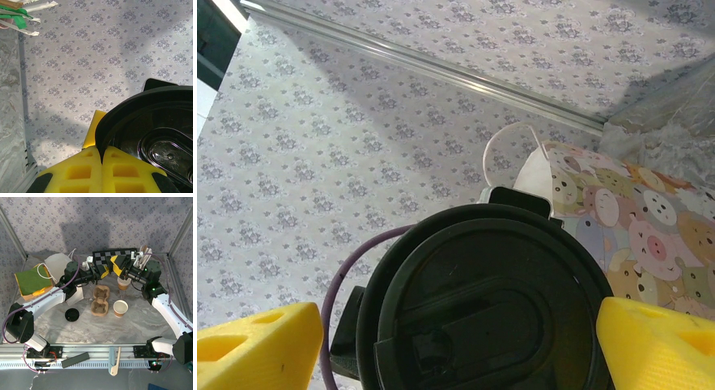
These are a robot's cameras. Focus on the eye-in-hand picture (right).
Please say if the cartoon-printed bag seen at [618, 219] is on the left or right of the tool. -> right
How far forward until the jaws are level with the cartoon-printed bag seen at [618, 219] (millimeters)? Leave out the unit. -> 208
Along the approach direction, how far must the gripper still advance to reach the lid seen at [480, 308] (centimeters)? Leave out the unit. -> 0.5
